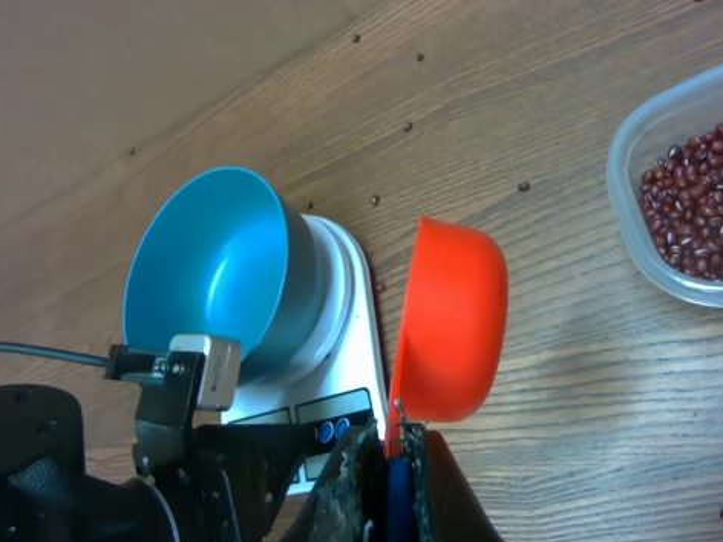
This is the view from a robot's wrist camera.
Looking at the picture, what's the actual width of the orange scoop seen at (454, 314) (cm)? 2.7 cm
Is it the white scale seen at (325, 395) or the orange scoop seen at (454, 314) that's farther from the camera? the white scale
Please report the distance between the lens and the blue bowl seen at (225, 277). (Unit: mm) 423 mm
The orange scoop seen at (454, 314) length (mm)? 53 mm
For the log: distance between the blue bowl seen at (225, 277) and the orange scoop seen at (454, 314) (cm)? 34.1 cm
